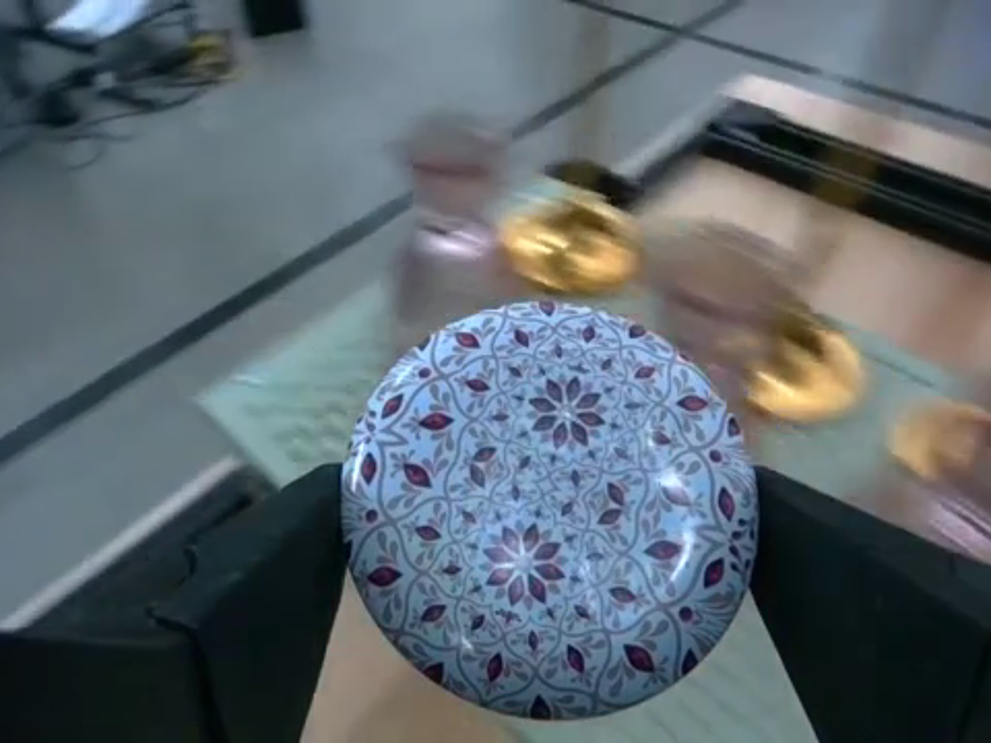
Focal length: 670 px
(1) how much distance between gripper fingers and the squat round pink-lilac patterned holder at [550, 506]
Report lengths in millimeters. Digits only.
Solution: 15
